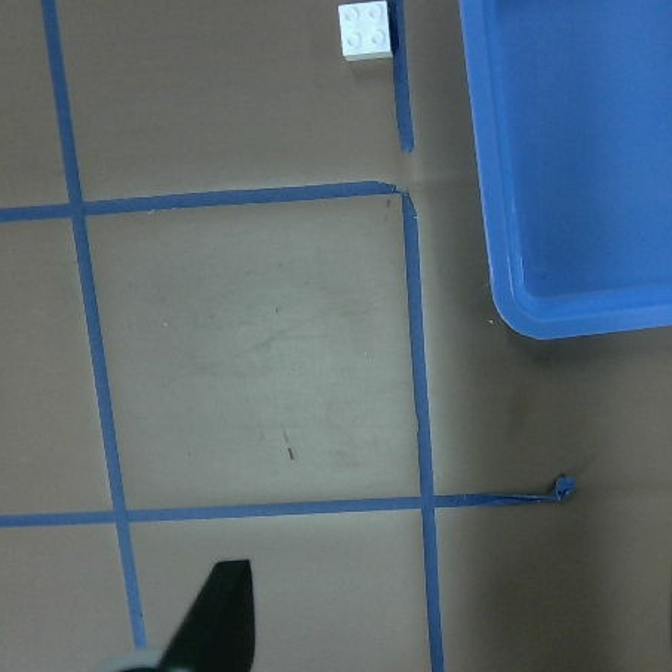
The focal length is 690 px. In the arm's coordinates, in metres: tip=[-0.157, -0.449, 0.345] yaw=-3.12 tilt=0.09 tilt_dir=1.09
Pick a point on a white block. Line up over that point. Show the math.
White block: at (365, 20)
Going straight down, the gripper lands at: (450, 312)
Offset right in the picture ≈ -0.056 m
Offset up in the picture ≈ 0.197 m
Picture right, in the arm's axes = (cos(yaw), sin(yaw)) = (cos(-3.12), sin(-3.12)) = (-1.000, -0.022)
Picture up, in the arm's axes = (-sin(yaw), cos(yaw)) = (0.022, -1.000)
Move = offset right * picture right + offset up * picture up = -0.056 * (-1.000, -0.022) + 0.197 * (0.022, -1.000) = (0.060, -0.196) m
Target = tip + move = (-0.157, -0.449) + (0.060, -0.196) = (-0.097, -0.645) m
Length of the move = sqrt(0.060^2 + (-0.196)^2) = 0.205 m
Lined up to begin with (within 0.02 m)? 0.205 >= 0.02, so no
